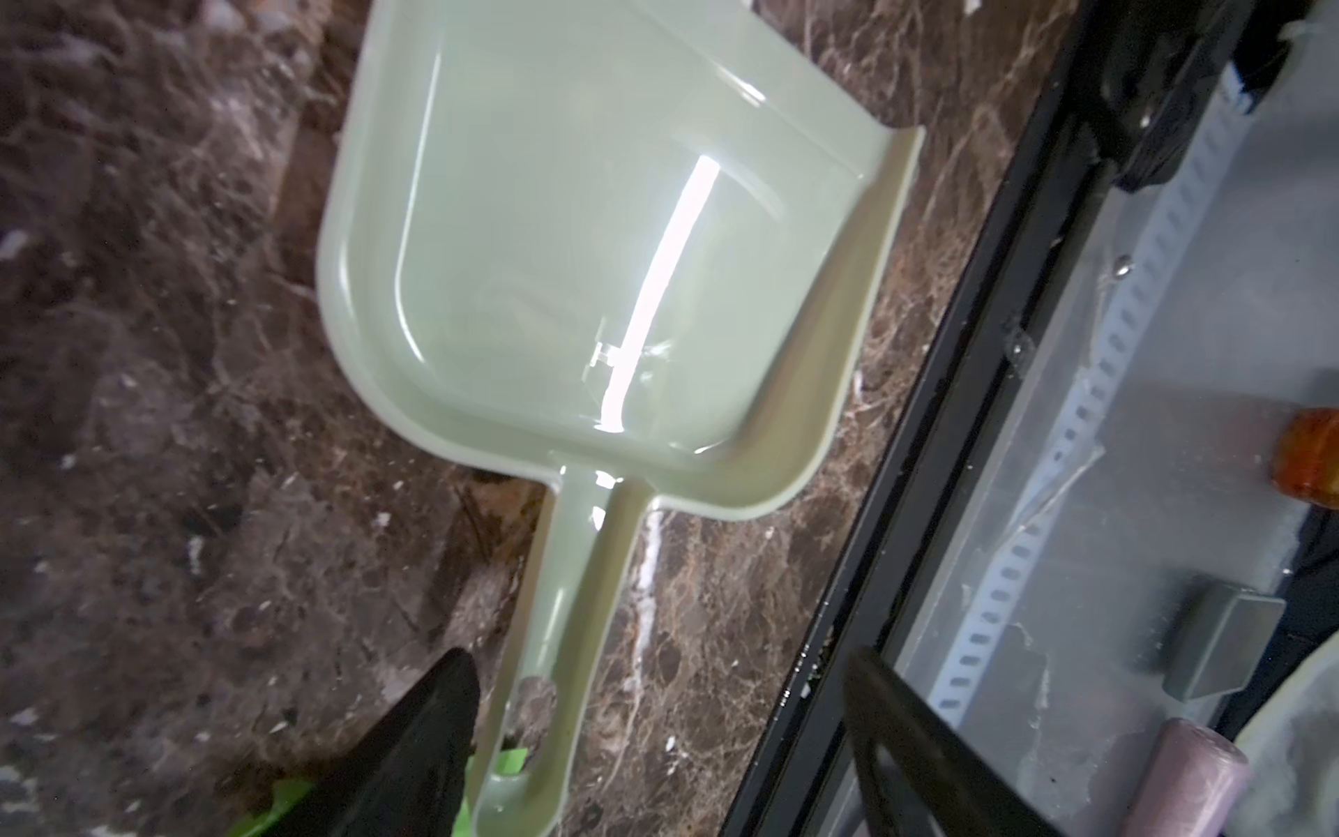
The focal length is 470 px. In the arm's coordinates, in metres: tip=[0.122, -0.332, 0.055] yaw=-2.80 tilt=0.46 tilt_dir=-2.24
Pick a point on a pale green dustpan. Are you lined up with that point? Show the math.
Pale green dustpan: at (611, 176)
Going straight down, the gripper lands at: (608, 595)
Gap right in the image: about 0.007 m
Gap up in the image: about 0.095 m
Image right, in the arm's axes = (cos(yaw), sin(yaw)) = (cos(-2.80), sin(-2.80)) = (-0.942, -0.335)
Image up, in the arm's axes = (-sin(yaw), cos(yaw)) = (0.335, -0.942)
Move = gap right * image right + gap up * image up = 0.007 * (-0.942, -0.335) + 0.095 * (0.335, -0.942) = (0.025, -0.092) m
New position = tip + move = (0.122, -0.332) + (0.025, -0.092) = (0.147, -0.424) m
Distance to move = sqrt(0.025^2 + (-0.092)^2) = 0.095 m
Lined up (within 0.02 m)? 0.095 >= 0.02, so no
